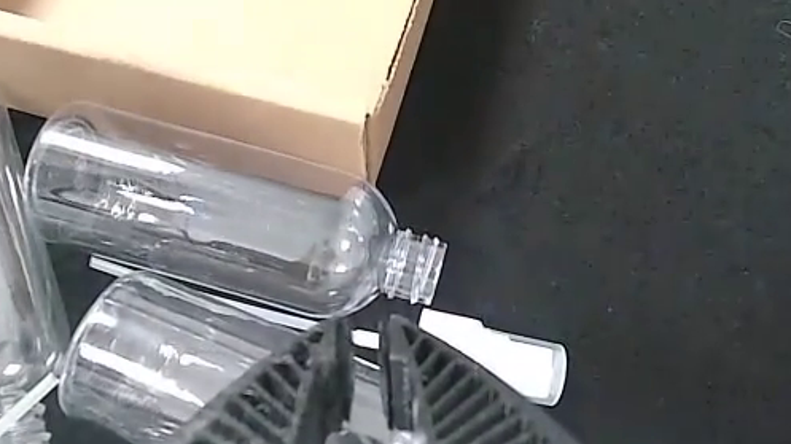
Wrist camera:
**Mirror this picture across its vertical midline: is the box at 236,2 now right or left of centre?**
Right

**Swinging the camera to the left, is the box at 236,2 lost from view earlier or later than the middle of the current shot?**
Later

